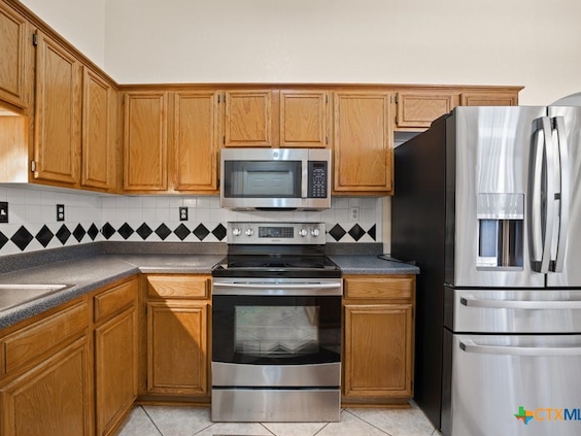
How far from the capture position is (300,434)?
6.12 ft

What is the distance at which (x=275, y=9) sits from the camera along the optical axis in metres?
2.63

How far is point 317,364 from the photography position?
1.98 m

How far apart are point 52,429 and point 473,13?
149 inches

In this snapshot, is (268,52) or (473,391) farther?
(268,52)

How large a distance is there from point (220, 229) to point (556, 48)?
315 cm

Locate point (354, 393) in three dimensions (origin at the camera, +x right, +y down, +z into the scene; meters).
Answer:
(0.41, 1.11, 2.07)

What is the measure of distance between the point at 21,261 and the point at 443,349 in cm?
244

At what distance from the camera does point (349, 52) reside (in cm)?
265

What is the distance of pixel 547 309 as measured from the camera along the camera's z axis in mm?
1720

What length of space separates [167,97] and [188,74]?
0.39 metres

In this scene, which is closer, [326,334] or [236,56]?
[326,334]

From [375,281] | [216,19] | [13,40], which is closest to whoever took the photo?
[13,40]

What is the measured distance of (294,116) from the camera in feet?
7.74

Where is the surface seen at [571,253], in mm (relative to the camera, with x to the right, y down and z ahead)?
(1450, 182, 1733)

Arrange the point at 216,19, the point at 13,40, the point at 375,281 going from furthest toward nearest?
1. the point at 216,19
2. the point at 375,281
3. the point at 13,40

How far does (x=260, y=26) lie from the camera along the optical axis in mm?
2617

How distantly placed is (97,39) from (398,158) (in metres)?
2.53

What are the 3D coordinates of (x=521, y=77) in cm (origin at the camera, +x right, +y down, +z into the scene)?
(190, -115, 274)

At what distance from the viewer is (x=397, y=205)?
2.54 meters

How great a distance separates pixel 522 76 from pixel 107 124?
326 cm

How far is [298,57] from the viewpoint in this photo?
8.63ft

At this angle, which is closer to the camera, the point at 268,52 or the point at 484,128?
the point at 484,128
